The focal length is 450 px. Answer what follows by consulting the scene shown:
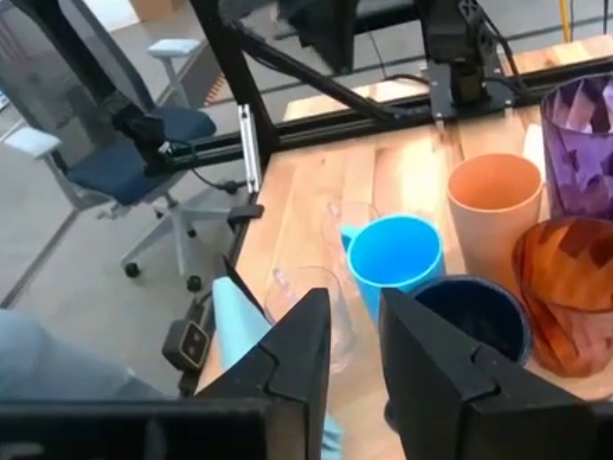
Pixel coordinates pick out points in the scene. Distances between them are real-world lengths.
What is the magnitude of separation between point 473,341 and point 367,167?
66.7 cm

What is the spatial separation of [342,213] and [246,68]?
0.953 feet

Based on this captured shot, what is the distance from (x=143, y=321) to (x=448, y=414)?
196.1cm

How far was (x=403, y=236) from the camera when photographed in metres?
0.44

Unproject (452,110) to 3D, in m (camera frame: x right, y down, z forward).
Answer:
(0.240, -0.196, 0.733)

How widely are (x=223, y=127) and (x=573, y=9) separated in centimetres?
221.5

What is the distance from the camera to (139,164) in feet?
5.59

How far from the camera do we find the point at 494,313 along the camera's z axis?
35.3cm

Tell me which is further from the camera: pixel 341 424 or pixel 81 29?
pixel 81 29

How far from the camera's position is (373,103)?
0.76 m

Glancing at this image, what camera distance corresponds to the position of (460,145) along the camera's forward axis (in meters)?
0.69

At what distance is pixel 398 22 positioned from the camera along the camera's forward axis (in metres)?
1.04

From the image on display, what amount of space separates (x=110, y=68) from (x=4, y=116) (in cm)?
361.6

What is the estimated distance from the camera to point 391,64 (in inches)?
109.58

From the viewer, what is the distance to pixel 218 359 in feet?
1.80

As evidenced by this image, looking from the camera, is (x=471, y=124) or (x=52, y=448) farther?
(x=471, y=124)

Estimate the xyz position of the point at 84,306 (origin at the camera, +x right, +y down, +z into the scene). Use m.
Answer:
(-1.010, 0.347, 2.071)

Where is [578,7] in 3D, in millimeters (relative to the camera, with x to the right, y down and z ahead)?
(1621, -1322, 2613)

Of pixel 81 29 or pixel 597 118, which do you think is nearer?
pixel 597 118

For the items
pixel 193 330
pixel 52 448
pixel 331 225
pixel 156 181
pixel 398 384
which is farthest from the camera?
pixel 156 181

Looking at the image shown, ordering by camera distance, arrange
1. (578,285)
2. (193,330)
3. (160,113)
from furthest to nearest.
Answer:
(160,113)
(193,330)
(578,285)

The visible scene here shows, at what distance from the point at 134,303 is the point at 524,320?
6.218ft

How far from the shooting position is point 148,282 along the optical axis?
204.1 cm
